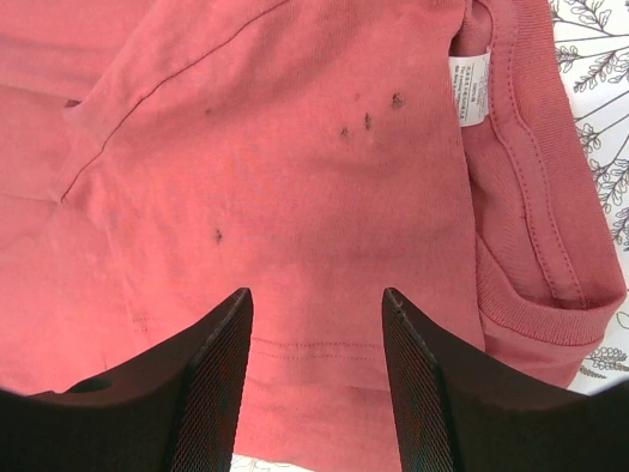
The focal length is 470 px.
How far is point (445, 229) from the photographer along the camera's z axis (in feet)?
0.617

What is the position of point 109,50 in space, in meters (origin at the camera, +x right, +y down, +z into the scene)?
(-0.104, -0.094, 0.239)

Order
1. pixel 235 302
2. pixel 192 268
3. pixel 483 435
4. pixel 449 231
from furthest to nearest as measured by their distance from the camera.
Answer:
pixel 192 268 > pixel 449 231 > pixel 235 302 > pixel 483 435

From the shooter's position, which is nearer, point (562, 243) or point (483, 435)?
point (483, 435)

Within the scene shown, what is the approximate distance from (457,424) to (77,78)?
255 mm

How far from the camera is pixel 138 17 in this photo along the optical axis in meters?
0.228

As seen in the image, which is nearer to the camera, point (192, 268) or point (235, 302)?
point (235, 302)

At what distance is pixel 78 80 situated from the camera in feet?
0.805

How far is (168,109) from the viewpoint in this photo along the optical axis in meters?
0.203

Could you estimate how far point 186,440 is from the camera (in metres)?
0.078

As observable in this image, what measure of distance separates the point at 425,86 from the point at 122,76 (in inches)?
4.97

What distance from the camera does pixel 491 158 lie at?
17.7 centimetres

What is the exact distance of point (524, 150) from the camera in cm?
17.5

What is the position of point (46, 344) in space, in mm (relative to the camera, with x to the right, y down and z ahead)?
(-172, 69, 300)

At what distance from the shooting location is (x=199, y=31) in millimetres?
191

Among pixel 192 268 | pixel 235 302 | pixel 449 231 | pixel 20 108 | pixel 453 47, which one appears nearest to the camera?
pixel 235 302

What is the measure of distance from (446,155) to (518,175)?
1.11 inches

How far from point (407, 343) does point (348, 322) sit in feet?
0.360

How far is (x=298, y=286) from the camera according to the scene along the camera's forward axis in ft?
0.707

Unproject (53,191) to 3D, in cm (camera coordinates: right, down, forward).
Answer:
(-14.3, -2.5, 25.7)

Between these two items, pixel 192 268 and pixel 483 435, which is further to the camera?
pixel 192 268

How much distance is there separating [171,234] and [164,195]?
0.019 meters

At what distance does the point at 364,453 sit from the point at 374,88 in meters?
0.167
